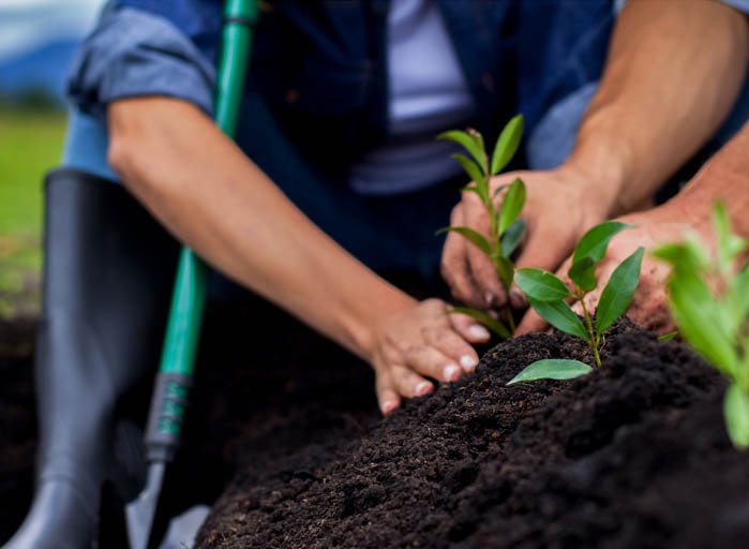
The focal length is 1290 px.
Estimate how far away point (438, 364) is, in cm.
101.9
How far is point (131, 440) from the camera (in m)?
1.281
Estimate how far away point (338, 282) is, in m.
1.166
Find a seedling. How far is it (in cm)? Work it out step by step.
Location: (499, 216)
Endpoints: (478, 132), (502, 338)
Size in pixels = sqrt((502 - 478)**2 + (338 - 132)**2) = 207 px
True size ~ 16.0 cm
Distance from the camera = focal length * true size / size in pixels = 1290 * 16.0 / 207 = 99.7 cm
